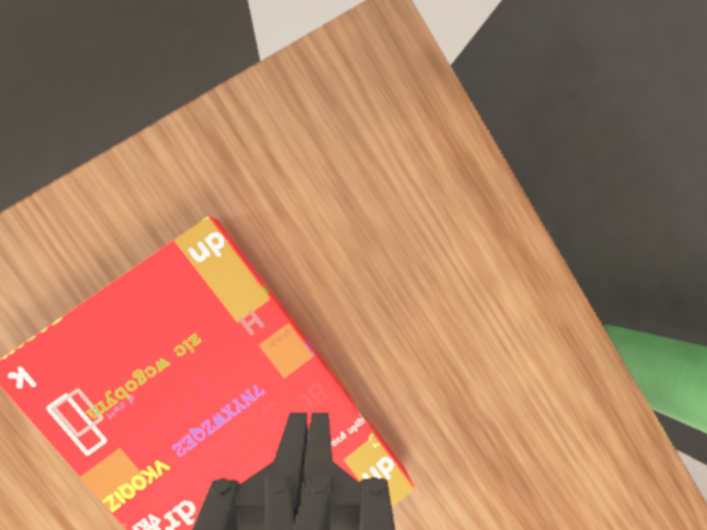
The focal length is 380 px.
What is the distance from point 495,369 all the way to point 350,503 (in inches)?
8.69

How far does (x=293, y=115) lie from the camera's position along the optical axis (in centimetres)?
26.6

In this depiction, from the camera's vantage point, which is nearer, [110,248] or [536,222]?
[110,248]

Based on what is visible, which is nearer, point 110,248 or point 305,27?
point 110,248

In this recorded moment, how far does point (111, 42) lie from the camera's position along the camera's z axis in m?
0.608

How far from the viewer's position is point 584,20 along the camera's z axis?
0.424 m

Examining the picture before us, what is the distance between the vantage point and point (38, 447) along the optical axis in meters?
0.249

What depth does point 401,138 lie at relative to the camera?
0.277 m

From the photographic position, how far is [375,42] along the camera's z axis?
0.896 feet

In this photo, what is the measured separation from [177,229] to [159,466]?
14.9 cm

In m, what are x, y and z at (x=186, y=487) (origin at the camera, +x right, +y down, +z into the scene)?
(-0.104, 0.139, 0.238)

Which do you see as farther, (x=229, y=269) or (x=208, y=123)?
(x=208, y=123)

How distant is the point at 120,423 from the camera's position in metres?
0.232

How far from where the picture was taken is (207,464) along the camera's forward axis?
239mm

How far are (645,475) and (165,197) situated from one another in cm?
42.9

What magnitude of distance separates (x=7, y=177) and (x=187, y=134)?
2.518 ft

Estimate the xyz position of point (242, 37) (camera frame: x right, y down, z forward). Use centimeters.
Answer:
(-23.0, -47.4, 79.6)
